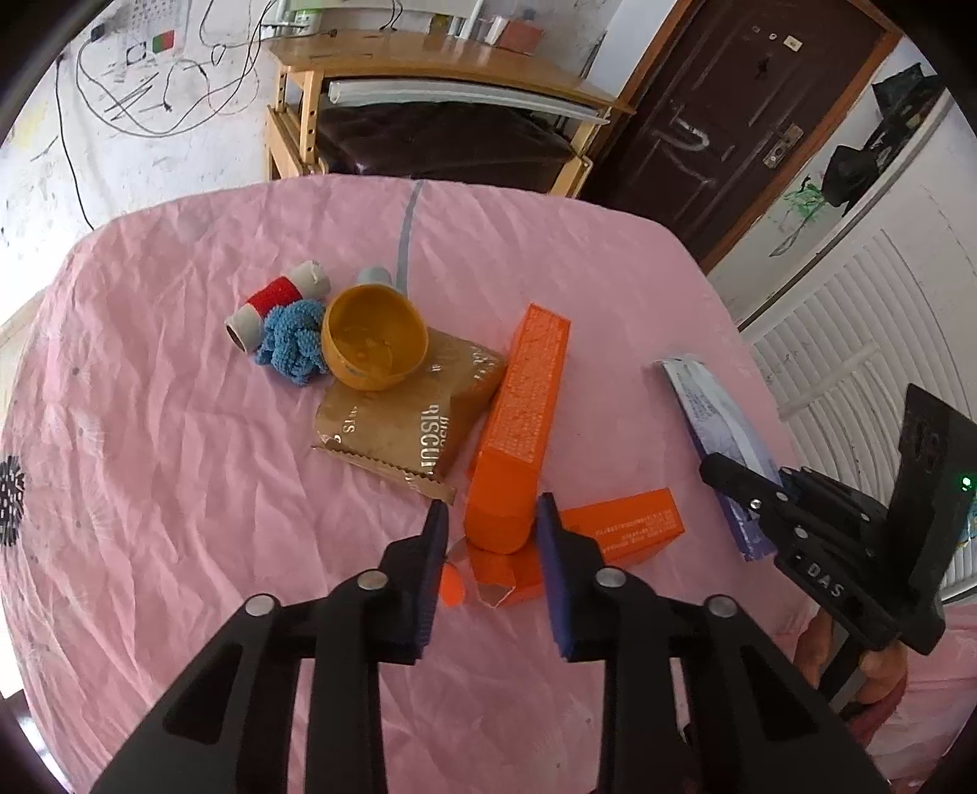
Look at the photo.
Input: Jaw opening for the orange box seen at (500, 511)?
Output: approximately 0.025 m
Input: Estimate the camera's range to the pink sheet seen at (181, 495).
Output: approximately 0.110 m
